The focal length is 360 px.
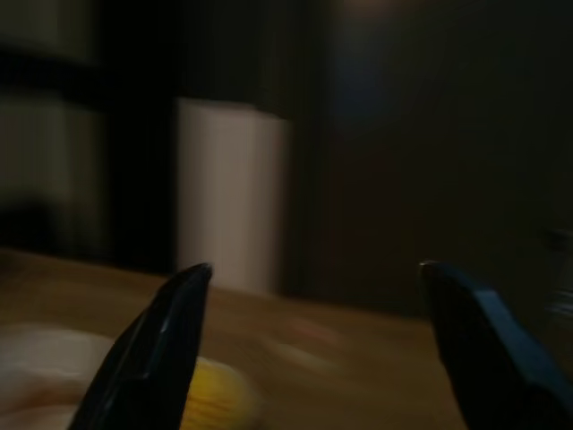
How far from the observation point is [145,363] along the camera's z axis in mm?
67

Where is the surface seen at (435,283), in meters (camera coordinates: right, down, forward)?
(0.039, 0.019, 0.096)

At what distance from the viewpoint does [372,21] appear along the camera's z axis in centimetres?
80.9

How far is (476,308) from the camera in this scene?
77 mm

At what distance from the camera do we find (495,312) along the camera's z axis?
7.5 cm

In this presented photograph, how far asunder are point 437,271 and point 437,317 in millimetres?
12

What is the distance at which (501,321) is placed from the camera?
0.073 m

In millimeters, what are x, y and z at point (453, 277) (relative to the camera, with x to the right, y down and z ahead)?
(41, 16, 88)

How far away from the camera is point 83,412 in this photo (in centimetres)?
6.1

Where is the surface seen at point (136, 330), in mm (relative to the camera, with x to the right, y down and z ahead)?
(-31, 24, 74)

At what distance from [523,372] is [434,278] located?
3.6 centimetres

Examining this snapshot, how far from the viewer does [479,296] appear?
0.079 metres

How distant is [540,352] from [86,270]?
34.97 inches

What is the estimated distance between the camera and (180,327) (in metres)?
0.080

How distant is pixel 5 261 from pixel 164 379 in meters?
0.933

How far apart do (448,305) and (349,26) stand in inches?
33.52

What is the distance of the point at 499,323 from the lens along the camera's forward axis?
0.072 m

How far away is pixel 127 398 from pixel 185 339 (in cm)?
2.1
